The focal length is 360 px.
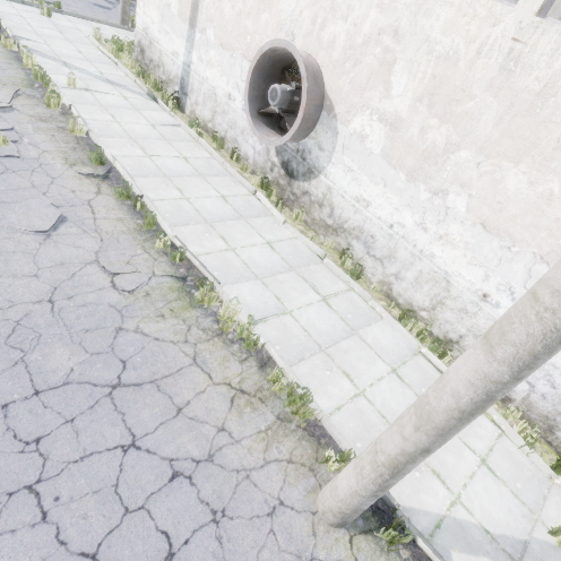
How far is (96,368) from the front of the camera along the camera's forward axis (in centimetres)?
485

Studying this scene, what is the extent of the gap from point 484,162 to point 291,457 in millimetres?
5860

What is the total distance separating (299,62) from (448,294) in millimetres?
5890

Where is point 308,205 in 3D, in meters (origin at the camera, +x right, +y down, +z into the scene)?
(0.76, -1.95, 9.65)

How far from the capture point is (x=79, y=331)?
5.20 metres

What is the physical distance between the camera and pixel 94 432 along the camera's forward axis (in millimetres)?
4225

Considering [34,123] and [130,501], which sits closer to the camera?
[130,501]

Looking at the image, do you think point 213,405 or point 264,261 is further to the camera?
point 264,261

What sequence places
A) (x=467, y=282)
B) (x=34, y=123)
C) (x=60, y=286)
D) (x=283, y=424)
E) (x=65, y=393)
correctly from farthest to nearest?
1. (x=34, y=123)
2. (x=467, y=282)
3. (x=60, y=286)
4. (x=283, y=424)
5. (x=65, y=393)

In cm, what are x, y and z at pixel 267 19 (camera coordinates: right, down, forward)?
(-29, -646, 945)

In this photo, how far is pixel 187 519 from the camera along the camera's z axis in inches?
150

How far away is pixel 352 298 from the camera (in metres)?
7.93

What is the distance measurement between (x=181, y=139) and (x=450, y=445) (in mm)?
10650

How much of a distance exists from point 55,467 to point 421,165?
749 centimetres

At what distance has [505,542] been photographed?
4.66 meters

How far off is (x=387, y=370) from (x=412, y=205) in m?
3.44

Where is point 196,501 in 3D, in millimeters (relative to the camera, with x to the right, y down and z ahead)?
(-936, 2491, 3974)

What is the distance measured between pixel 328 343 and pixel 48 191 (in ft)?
20.2

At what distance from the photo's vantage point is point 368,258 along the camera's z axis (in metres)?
8.56

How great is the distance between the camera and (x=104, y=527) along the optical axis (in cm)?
357

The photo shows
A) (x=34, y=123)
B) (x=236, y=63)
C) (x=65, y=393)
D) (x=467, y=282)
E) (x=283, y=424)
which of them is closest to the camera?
(x=65, y=393)

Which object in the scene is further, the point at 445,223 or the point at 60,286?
the point at 445,223

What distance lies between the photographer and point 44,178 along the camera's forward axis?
7687mm
